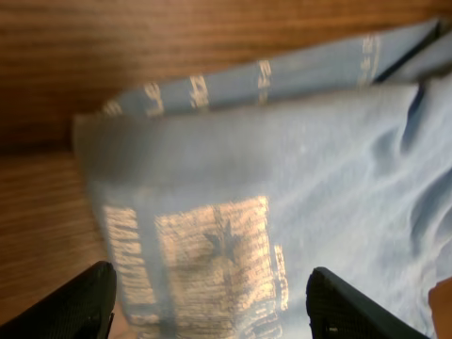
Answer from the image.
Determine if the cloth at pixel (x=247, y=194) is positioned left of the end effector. No
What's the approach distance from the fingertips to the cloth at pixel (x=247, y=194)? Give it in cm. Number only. 5.5
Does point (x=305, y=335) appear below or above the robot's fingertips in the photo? Below
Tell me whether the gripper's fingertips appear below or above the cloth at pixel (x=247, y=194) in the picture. Below
